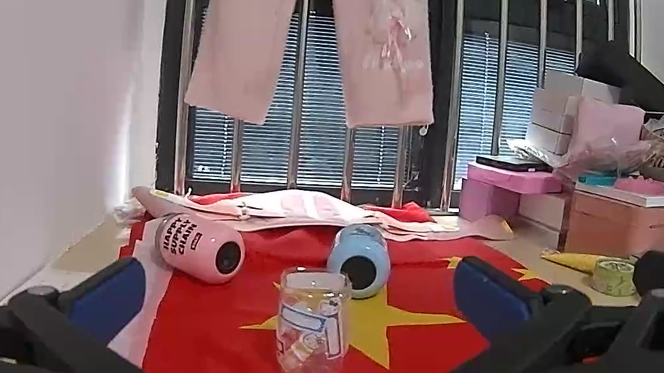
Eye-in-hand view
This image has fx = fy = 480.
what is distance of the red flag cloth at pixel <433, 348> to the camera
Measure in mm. 461 millimetres
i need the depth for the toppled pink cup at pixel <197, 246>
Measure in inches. 24.0 inches
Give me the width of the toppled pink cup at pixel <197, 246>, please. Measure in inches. 3.2 inches
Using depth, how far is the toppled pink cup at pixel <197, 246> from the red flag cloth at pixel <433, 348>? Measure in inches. 12.7 inches
